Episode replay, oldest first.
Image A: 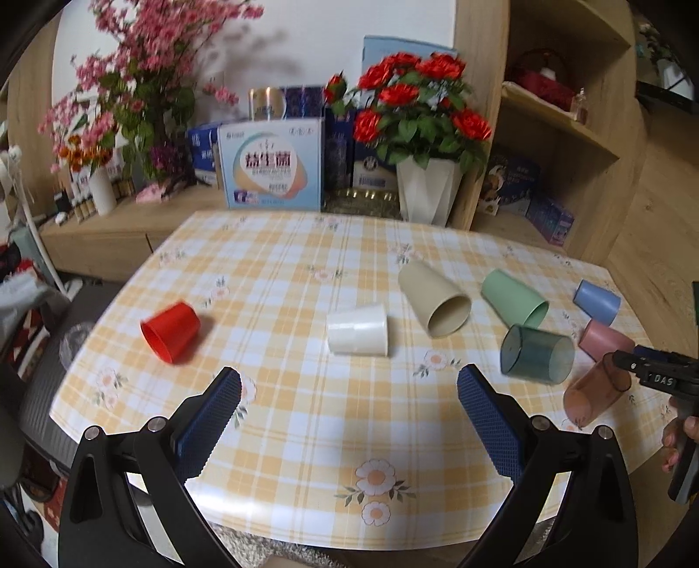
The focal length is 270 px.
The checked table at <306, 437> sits two hundred forty-two millimetres from the camera.
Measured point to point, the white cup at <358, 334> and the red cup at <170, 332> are two hundred twenty-five millimetres apart.
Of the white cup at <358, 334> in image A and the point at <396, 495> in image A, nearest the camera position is the point at <396, 495> in image A.
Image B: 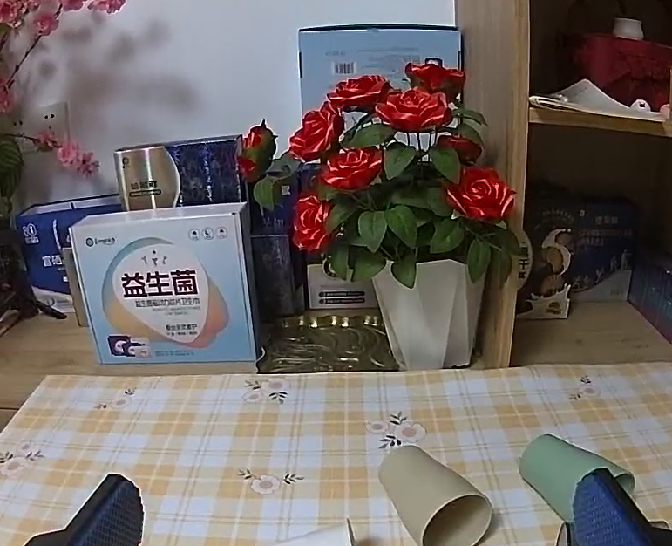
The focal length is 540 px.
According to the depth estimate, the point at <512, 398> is six hundred fifty-seven millimetres from the camera.
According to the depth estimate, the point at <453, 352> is seven hundred forty-four millimetres from the camera.
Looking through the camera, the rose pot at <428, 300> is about six hundred ninety-seven millimetres away.
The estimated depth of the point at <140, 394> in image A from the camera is two hundred forty-four millimetres.
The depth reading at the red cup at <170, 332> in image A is two hundred sixty-nine millimetres.
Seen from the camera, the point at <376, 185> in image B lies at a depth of six hundred twenty millimetres.
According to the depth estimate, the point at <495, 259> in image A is five hundred sixteen millimetres from the camera.
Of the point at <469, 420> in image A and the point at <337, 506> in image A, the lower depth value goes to the point at <337, 506> in image A.
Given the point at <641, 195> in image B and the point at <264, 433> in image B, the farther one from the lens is the point at <641, 195> in image B.
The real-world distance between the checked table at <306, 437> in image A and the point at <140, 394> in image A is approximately two hundred twenty-one millimetres.
